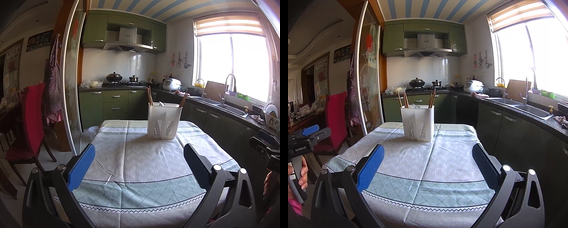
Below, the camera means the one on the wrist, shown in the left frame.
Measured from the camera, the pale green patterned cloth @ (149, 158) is 362 millimetres away.
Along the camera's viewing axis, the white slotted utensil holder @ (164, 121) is 451 millimetres out.
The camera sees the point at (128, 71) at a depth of 2283 millimetres.
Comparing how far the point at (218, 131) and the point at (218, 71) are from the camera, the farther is the point at (218, 71).
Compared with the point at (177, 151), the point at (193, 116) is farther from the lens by 742 millimetres.
